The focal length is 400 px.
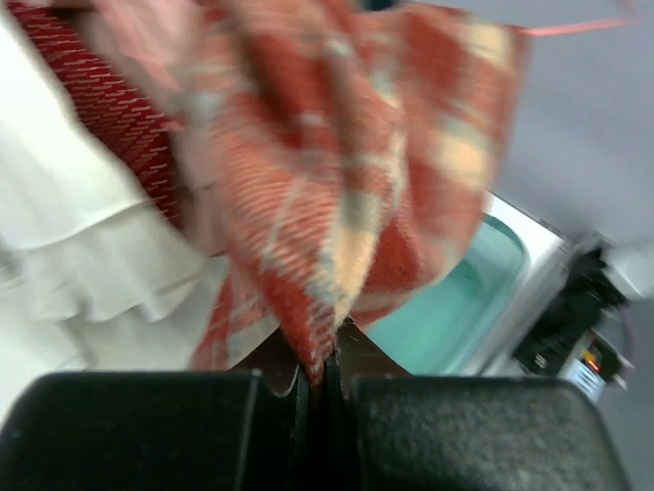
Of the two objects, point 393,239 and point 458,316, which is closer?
point 393,239

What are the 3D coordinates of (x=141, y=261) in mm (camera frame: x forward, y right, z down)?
(329, -155, 10)

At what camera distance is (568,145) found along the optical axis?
0.766 metres

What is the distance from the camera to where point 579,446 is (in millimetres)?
31

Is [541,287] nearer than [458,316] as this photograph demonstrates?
No

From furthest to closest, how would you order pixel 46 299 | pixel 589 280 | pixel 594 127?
pixel 594 127 > pixel 589 280 > pixel 46 299

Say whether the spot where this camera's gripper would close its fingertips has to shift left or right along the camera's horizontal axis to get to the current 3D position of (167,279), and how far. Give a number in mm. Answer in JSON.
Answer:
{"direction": "left", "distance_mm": 134}

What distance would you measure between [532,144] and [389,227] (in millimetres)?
799

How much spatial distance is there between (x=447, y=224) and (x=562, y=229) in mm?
805

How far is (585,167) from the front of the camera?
2.513ft

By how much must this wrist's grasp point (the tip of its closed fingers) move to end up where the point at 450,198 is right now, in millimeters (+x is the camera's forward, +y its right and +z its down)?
(47, 62, -44)

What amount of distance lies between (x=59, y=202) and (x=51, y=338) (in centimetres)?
24.9

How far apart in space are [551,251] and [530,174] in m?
0.196

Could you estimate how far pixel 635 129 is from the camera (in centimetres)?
68.3

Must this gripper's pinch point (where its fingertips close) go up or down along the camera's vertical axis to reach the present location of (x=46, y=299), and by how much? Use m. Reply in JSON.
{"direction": "down", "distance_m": 0.029}

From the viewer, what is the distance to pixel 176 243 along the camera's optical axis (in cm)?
33.2

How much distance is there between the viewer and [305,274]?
0.319ft

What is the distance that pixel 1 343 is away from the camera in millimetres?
467

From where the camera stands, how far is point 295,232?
0.336ft

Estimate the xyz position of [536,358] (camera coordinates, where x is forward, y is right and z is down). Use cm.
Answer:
(55.9, 29.5, 15.5)

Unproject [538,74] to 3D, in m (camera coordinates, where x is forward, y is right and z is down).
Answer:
(0.742, 0.394, -0.329)

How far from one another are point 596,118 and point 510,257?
33.9cm

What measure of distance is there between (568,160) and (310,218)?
2.767 feet

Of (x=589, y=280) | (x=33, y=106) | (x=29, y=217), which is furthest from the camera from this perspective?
(x=589, y=280)

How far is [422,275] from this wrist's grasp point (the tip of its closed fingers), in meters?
0.045

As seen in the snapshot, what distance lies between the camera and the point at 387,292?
0.506 feet

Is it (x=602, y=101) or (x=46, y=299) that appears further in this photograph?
(x=602, y=101)
